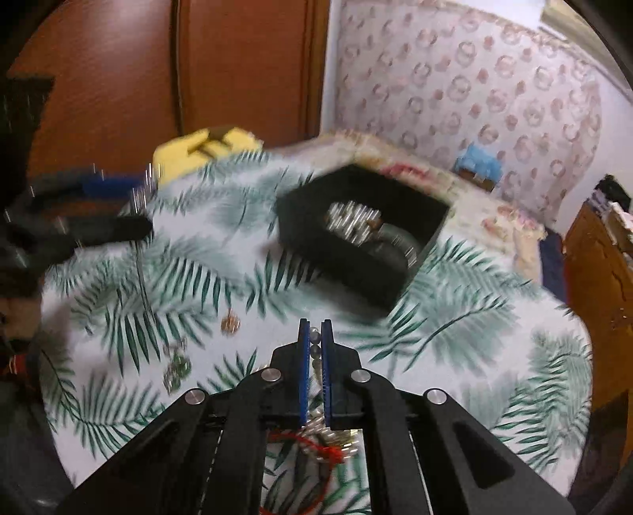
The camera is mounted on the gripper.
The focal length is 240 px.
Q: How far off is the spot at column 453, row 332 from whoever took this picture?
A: ~7.1 in.
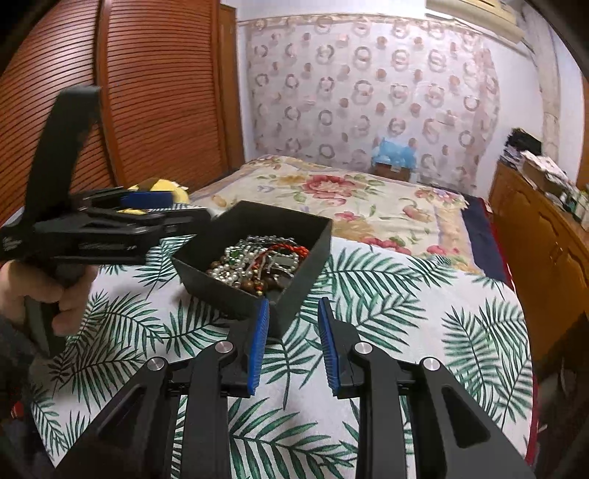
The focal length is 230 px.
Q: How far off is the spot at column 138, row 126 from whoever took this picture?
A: ~27.0 in.
